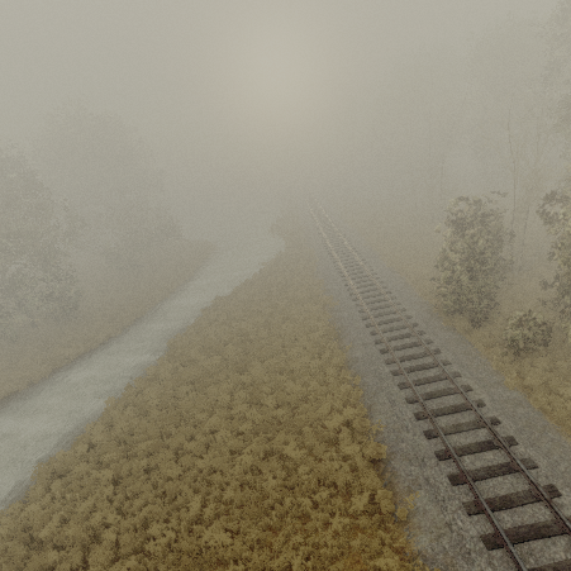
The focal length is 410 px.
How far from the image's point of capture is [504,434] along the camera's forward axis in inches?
485

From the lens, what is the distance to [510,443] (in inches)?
467

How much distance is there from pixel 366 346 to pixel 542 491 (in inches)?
407

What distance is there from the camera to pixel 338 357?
64.7 feet

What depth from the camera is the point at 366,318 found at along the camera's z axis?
2228cm

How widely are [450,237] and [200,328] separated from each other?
16279mm

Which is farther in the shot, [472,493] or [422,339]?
[422,339]

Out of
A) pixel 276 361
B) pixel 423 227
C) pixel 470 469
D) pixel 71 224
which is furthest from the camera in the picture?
pixel 423 227

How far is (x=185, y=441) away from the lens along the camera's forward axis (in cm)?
1617

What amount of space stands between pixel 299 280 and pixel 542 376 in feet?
63.6

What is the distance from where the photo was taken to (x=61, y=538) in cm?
1281

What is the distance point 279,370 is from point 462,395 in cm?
881

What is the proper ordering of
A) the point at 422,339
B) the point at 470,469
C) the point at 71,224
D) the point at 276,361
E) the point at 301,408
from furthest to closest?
the point at 71,224, the point at 276,361, the point at 422,339, the point at 301,408, the point at 470,469

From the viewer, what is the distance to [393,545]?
9974mm

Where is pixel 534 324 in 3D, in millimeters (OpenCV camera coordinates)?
(10501, 1670, 16494)

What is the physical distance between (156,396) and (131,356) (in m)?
7.50

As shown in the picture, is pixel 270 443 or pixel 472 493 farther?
pixel 270 443

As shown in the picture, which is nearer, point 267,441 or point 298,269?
point 267,441
